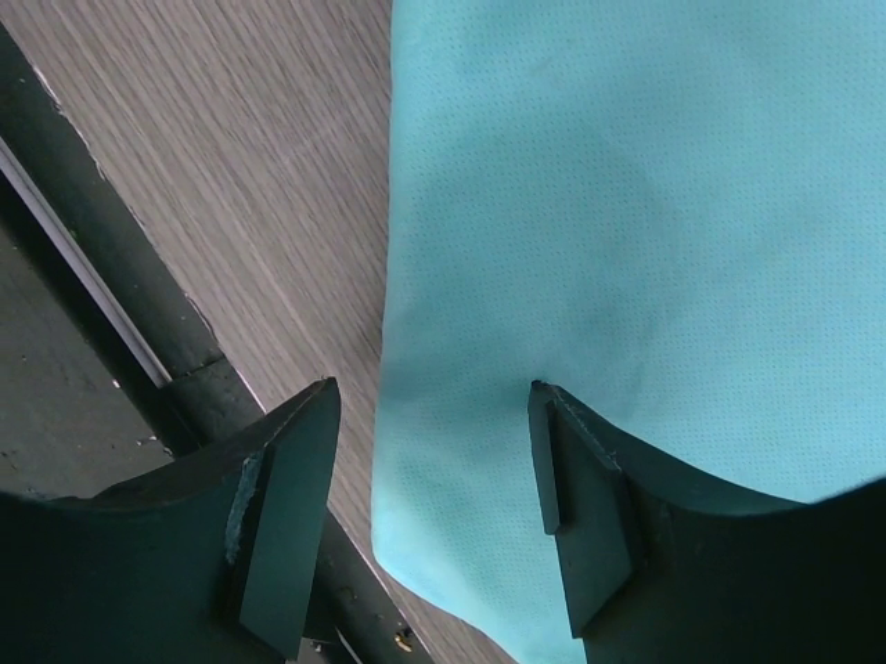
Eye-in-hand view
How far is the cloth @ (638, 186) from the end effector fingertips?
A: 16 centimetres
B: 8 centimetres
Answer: B: 8 centimetres
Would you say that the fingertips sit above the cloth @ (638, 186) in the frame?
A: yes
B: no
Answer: B: no
